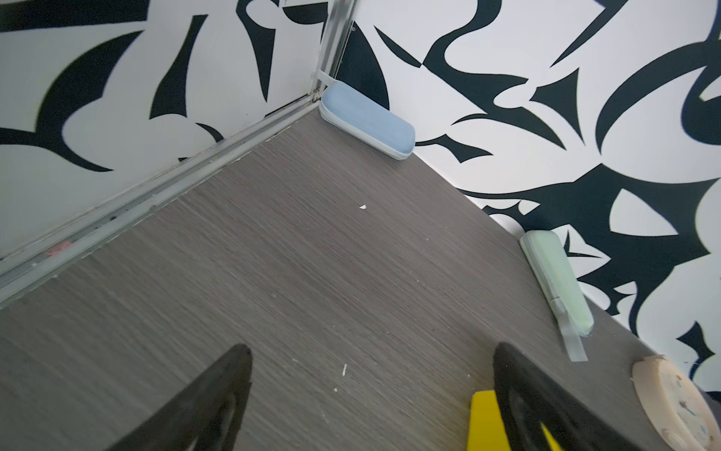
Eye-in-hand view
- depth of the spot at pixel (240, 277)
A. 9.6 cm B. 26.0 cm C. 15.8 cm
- B. 26.0 cm
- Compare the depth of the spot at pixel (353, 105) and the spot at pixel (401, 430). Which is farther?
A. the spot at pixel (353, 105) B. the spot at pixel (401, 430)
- A. the spot at pixel (353, 105)
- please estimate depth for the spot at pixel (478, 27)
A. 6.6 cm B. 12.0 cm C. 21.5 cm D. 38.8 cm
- D. 38.8 cm
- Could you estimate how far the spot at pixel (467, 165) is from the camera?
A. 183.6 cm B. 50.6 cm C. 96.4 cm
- B. 50.6 cm
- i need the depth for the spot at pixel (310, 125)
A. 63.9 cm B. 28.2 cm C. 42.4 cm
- C. 42.4 cm
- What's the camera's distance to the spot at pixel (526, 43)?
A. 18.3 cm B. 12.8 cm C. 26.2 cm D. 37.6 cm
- D. 37.6 cm
